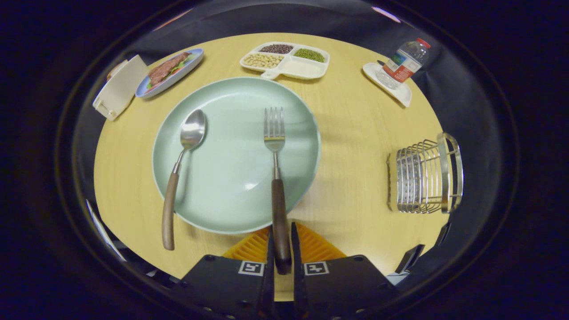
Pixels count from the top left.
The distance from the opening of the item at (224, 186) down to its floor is 0.022 m.
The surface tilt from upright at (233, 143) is 88°.
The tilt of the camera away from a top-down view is 13°.
